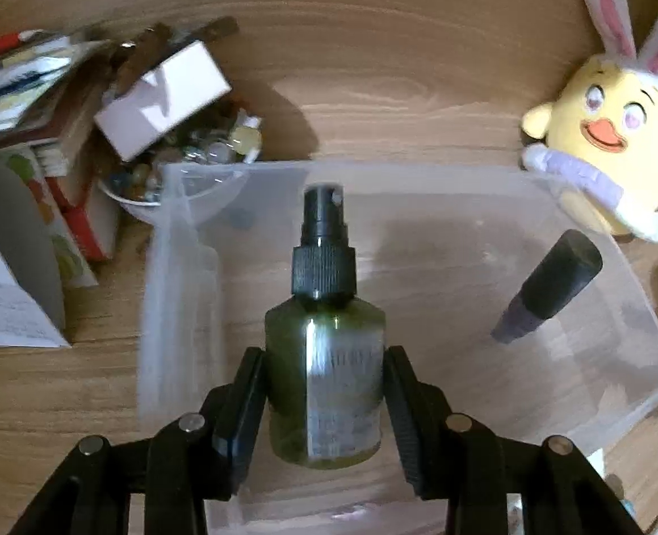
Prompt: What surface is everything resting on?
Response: Things are on a light brown surface with a wood grain.

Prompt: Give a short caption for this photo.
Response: Robot gripper holding a spray bottle

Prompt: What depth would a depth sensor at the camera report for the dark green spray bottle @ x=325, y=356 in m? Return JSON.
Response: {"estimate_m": 0.098}

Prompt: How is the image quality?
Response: It's fairly clear, with slightly soft detail and some glare.

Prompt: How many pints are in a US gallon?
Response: Eight pints

